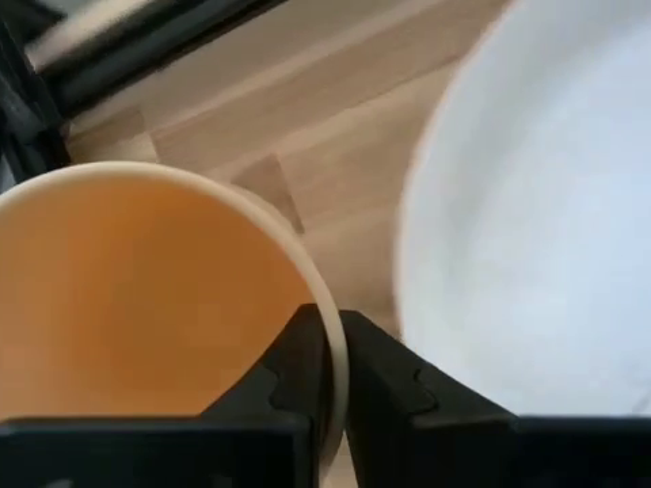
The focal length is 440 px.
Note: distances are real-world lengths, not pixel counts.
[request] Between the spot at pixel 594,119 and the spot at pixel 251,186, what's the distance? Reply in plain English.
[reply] Just about 171 millimeters.
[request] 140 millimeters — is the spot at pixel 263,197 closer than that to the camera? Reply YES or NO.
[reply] NO
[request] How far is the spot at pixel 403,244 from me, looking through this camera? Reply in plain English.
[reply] 208 millimeters.
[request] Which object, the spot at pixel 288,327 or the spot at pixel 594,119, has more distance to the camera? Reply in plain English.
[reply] My answer is the spot at pixel 594,119.
